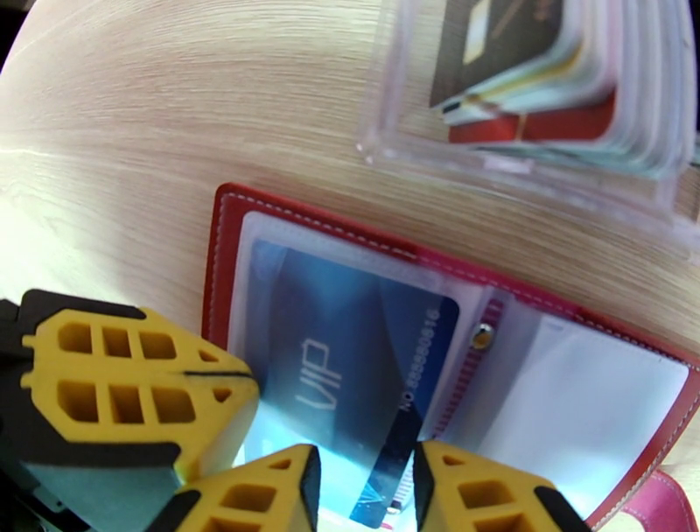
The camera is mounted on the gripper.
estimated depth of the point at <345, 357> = 9.0cm.
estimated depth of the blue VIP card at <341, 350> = 9.0cm.
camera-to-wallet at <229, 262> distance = 10.3cm.
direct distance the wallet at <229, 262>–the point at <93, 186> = 9.2cm.
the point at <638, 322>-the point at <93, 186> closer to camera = The point at <638, 322>.
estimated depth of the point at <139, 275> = 12.5cm.
